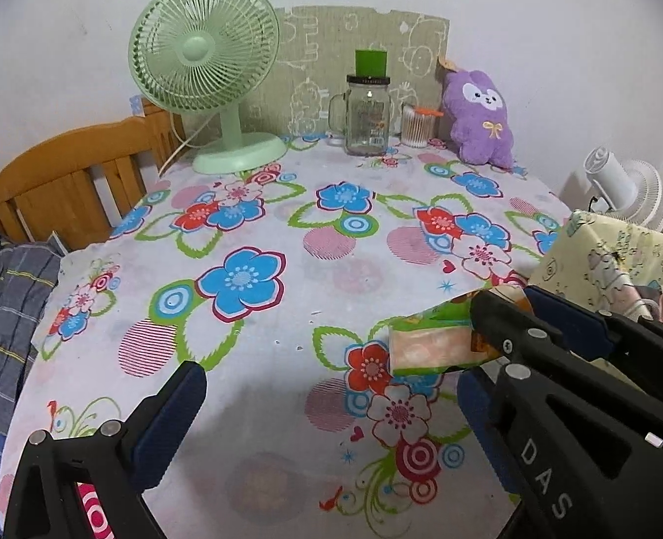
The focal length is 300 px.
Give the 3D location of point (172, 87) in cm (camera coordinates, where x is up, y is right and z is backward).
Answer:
(25.5, -21.9, -32.3)

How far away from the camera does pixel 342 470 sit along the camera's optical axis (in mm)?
150

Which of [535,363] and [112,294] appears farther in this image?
[112,294]

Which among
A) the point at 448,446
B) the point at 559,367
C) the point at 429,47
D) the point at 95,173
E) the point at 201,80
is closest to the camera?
the point at 559,367

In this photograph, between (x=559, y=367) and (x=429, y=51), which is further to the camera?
(x=429, y=51)

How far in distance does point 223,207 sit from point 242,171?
0.12 metres

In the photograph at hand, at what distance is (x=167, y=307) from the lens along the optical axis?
0.25 m

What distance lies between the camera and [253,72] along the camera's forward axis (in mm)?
351

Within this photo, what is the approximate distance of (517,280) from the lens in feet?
0.88

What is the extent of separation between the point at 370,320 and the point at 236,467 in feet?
0.48

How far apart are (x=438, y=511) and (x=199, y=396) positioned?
0.480 ft

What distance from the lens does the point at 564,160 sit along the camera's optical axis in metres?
0.63

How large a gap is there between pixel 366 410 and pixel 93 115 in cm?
81.4

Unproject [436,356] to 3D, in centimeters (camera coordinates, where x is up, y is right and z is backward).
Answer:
(-3.9, 4.8, -12.8)

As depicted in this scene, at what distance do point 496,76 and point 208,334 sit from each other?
29.02 inches

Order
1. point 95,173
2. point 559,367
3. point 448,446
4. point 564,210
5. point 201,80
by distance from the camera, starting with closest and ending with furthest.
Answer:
point 559,367 → point 448,446 → point 201,80 → point 564,210 → point 95,173

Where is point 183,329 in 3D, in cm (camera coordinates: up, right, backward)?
(-4.9, -12.3, -22.8)

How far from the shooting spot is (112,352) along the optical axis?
204 mm

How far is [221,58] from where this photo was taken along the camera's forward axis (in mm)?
310

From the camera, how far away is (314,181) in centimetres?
42.5

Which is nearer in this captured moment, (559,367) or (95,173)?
(559,367)

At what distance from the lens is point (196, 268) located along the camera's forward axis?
284 millimetres

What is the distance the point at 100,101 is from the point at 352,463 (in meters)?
0.81
